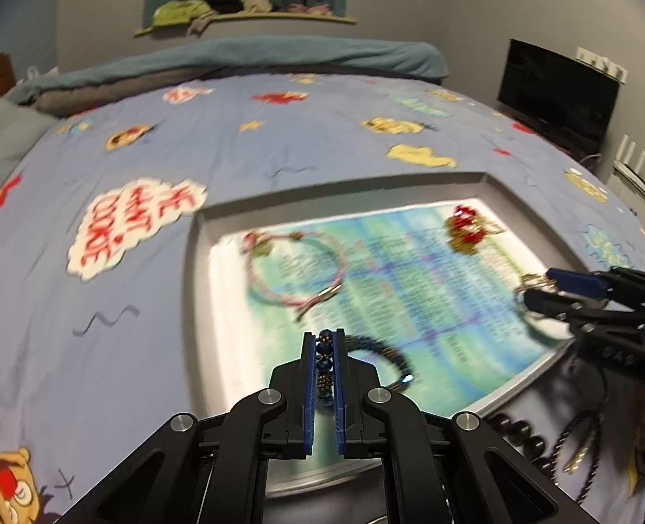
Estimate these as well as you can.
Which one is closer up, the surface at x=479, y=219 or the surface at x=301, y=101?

The surface at x=479, y=219.

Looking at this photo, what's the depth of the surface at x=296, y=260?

20.9 cm.

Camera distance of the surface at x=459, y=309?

18.2 cm.

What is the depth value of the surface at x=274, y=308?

17.8 cm.

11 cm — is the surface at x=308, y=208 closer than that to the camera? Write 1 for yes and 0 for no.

0

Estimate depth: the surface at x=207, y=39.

140.6 cm.

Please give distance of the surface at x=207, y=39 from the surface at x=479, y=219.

212.1 cm.

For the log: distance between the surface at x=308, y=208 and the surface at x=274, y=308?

9.2 cm.

